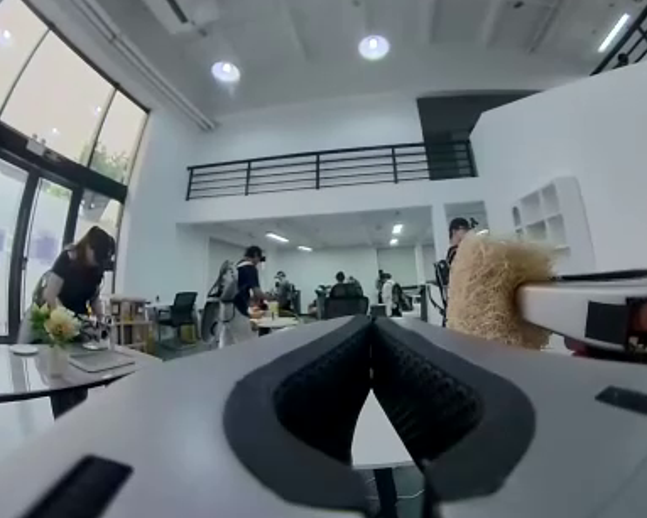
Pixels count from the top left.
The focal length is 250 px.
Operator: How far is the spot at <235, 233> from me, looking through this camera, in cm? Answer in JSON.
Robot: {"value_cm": 676.8}
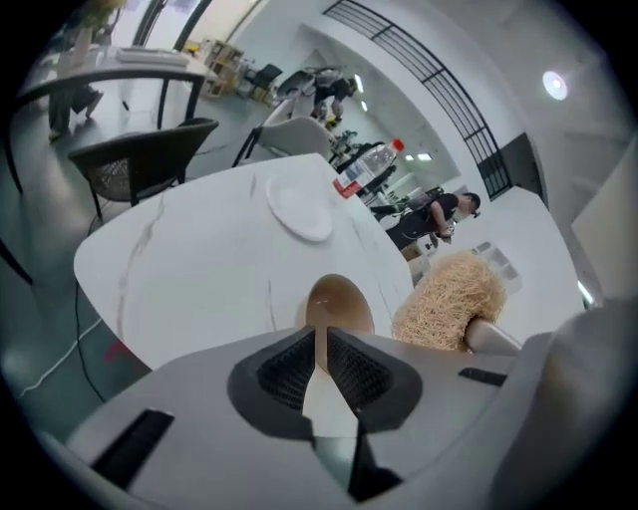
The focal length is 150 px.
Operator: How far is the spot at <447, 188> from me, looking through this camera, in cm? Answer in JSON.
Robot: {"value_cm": 267.7}
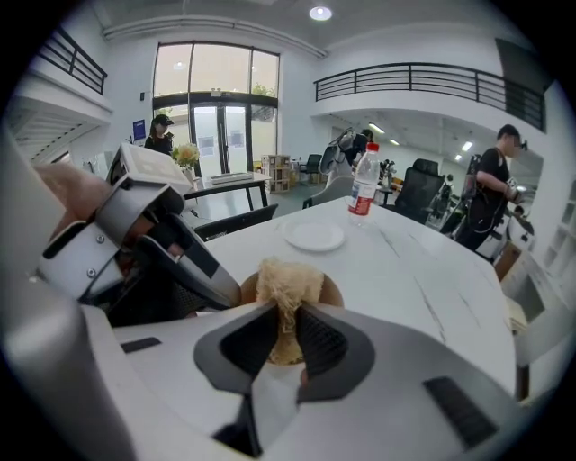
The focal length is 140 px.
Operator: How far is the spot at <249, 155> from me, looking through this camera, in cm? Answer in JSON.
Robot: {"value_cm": 362.2}
